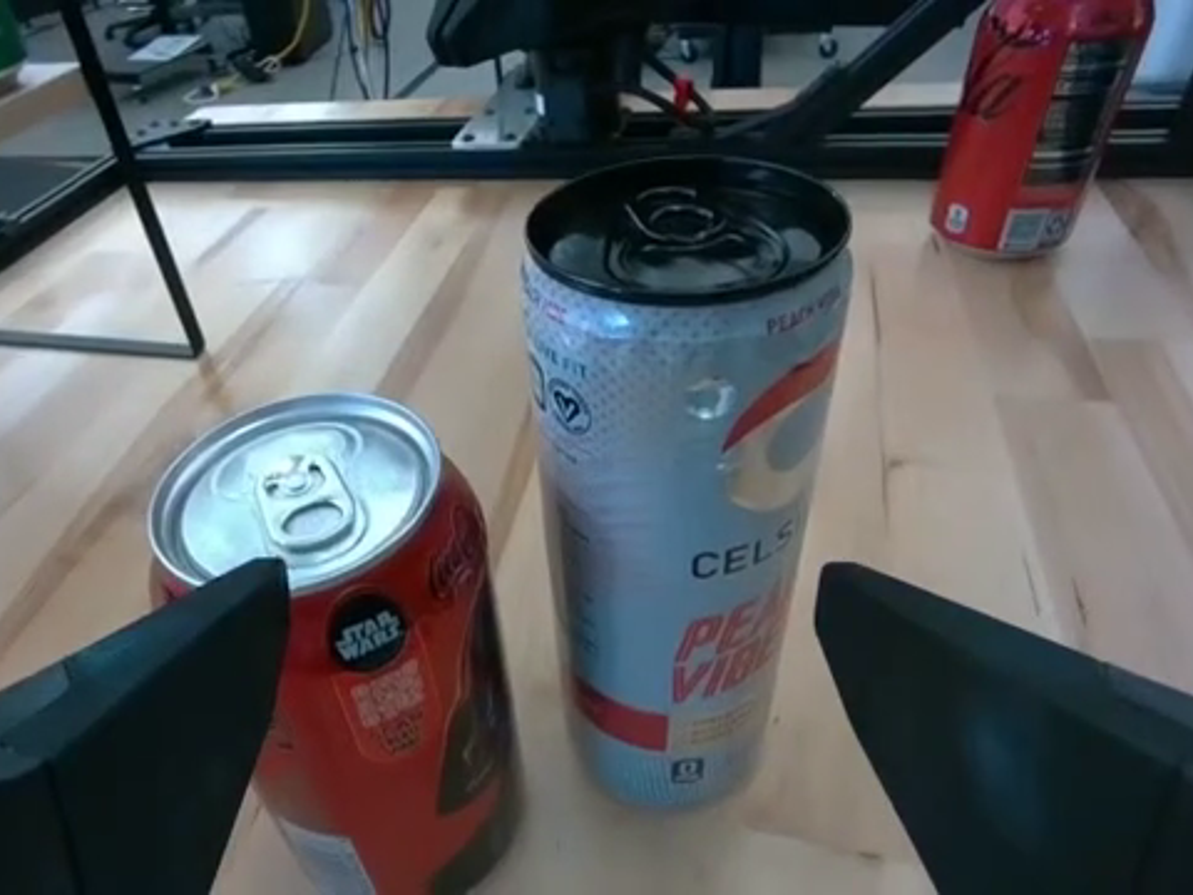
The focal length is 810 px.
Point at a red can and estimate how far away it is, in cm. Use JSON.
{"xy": [1057, 48], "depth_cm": 33.9}
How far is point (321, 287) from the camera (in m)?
0.471
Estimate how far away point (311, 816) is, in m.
0.163
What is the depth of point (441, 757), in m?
0.158
